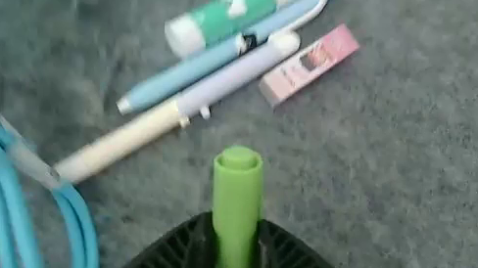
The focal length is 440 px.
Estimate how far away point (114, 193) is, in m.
0.208
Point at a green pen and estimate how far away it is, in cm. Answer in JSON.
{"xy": [237, 195], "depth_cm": 12.3}
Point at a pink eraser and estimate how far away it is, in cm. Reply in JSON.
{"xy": [309, 65], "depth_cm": 23.5}
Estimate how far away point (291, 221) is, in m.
0.228
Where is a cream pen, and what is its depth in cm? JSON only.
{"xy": [178, 111], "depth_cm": 21.7}
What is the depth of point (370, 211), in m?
0.240
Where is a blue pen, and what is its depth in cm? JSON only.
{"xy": [227, 48], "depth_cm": 23.0}
